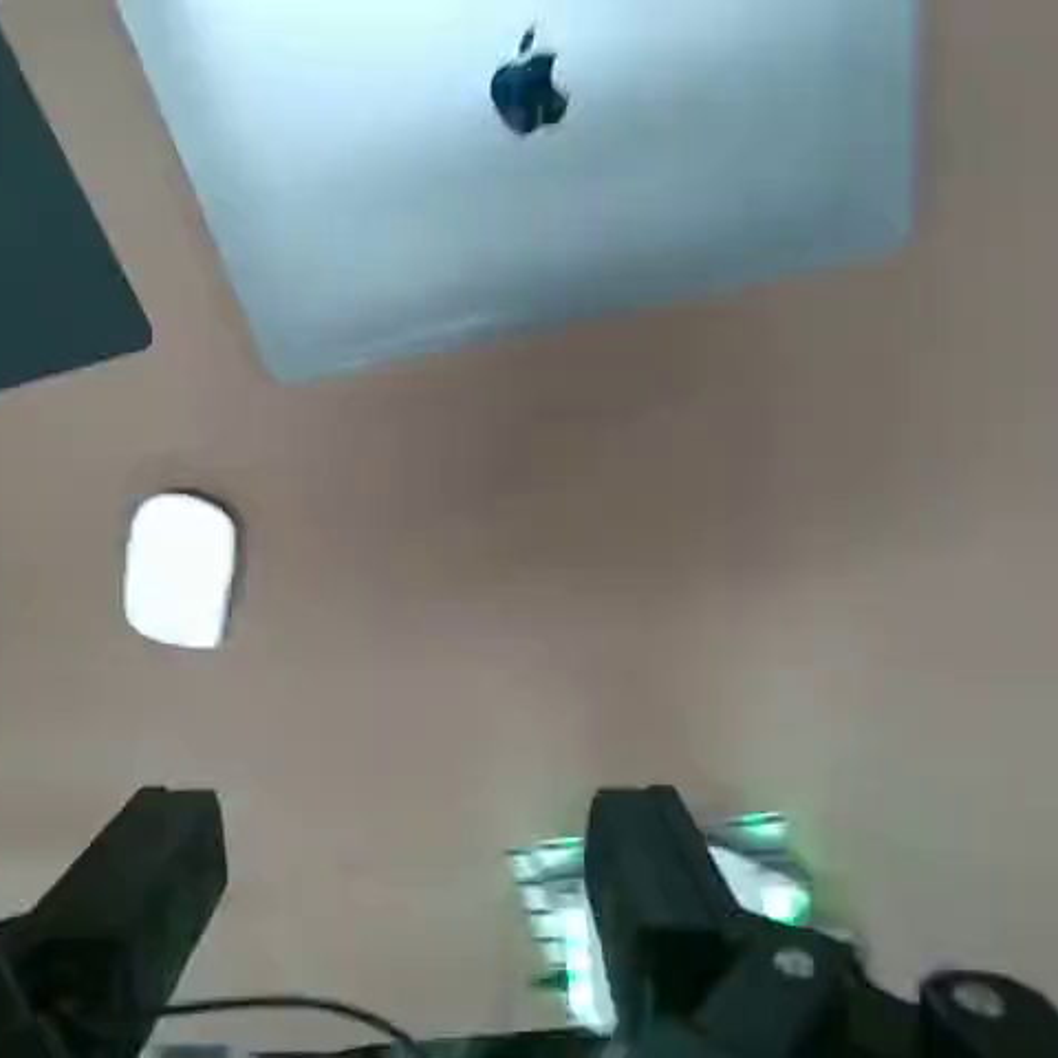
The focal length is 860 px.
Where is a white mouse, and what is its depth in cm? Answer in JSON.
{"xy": [181, 567], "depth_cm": 48.8}
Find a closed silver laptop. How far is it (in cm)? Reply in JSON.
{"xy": [530, 164], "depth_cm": 36.3}
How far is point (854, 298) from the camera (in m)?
0.395
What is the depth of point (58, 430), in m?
0.461
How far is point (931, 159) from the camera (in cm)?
36.1
